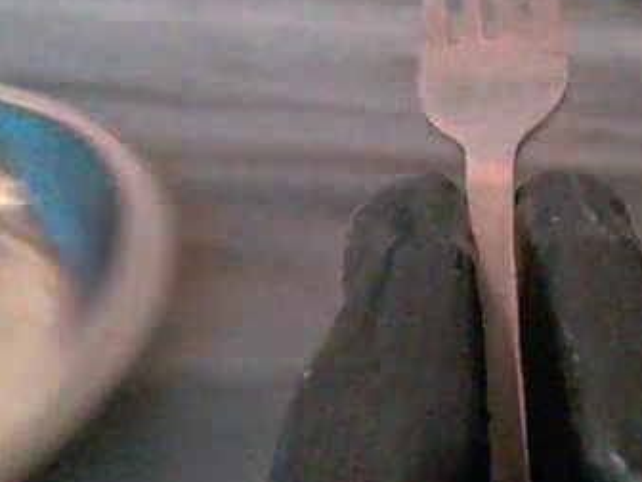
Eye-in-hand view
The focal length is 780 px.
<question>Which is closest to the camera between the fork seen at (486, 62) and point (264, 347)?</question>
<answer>the fork seen at (486, 62)</answer>
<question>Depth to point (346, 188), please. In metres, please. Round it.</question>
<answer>0.23 m</answer>
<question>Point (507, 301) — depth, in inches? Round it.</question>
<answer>3 in</answer>
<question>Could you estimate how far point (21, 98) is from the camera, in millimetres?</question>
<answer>196 mm</answer>
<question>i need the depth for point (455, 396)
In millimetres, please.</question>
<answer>61 mm</answer>
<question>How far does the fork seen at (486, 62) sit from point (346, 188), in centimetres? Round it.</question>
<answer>11 cm</answer>
